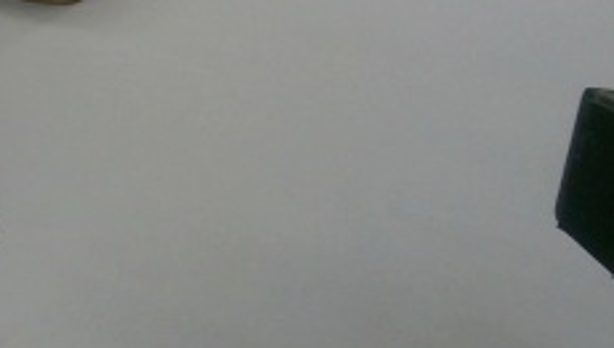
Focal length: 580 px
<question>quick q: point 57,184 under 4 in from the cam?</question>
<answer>no</answer>
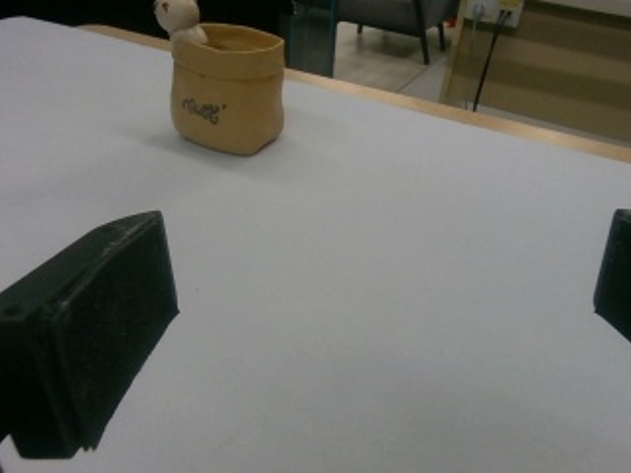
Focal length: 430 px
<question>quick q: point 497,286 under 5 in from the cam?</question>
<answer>no</answer>
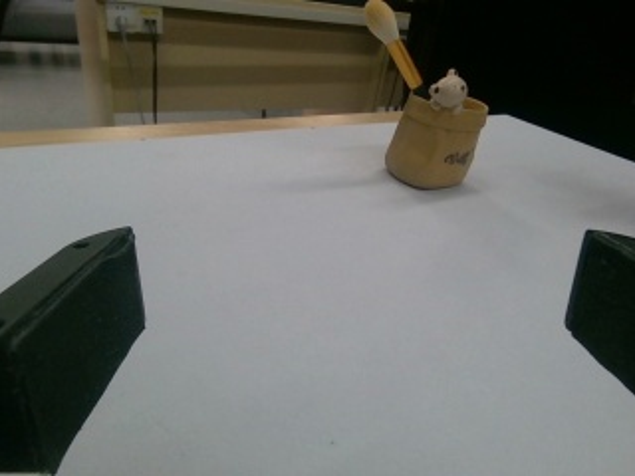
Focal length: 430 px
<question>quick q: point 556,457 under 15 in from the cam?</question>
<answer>yes</answer>
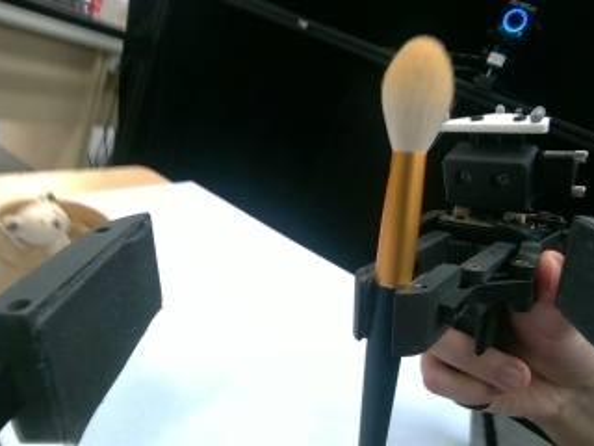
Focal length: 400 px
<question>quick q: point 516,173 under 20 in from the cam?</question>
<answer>yes</answer>
